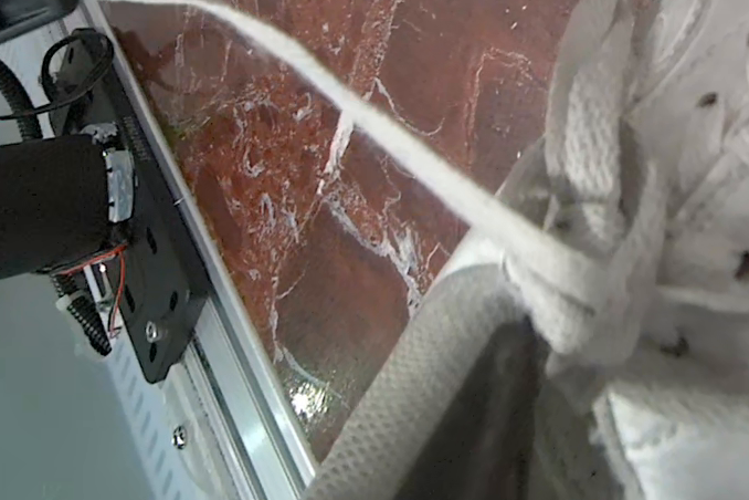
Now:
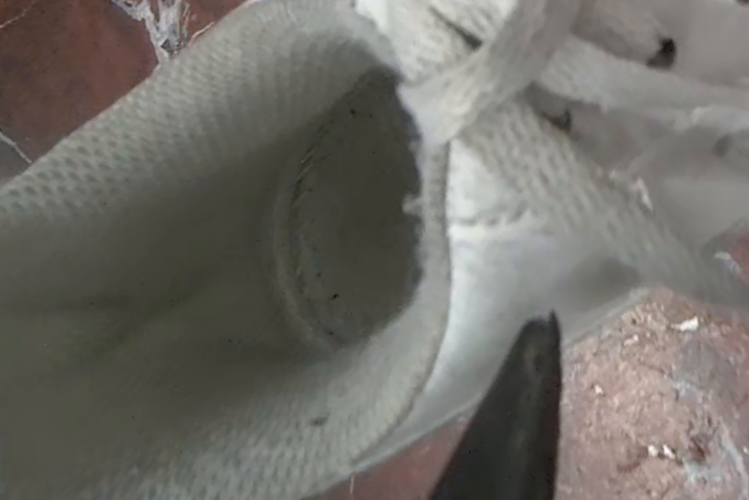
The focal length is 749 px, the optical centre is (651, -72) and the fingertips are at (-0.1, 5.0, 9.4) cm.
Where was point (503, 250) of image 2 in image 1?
[673, 461]
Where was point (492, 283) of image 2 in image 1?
[675, 488]
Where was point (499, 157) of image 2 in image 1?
[642, 394]
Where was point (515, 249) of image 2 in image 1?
[682, 457]
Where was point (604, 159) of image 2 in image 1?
[724, 369]
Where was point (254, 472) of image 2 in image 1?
out of view
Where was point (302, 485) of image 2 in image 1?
out of view
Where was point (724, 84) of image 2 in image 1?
out of view
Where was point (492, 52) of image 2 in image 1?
[603, 326]
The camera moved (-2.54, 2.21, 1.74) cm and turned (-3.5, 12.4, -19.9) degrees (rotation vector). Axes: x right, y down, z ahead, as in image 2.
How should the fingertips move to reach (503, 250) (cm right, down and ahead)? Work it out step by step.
Match in image 1: (673, 461)
Lens distortion: small, but non-square pixels can throw off triangulation
Depth by eye ≈ 9.2 cm
Right of the camera ≈ -1.8 cm
Down from the camera ≈ 3.7 cm
From the fingertips = (right, down, depth) - fingertips = (-1.8, 3.7, 9.2) - (-0.1, 5.0, 9.4) = (-1.7, -1.3, -0.2) cm
Is that point where the fingertips would close? maybe
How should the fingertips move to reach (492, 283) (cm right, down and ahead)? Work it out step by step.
Match in image 1: (675, 488)
Lens distortion: small, but non-square pixels can throw off triangulation
Depth by eye ≈ 9.4 cm
Right of the camera ≈ -2.0 cm
Down from the camera ≈ 4.2 cm
From the fingertips = (right, down, depth) - fingertips = (-2.0, 4.2, 9.4) - (-0.1, 5.0, 9.4) = (-1.9, -0.8, 0.0) cm
Is that point where the fingertips would close? yes
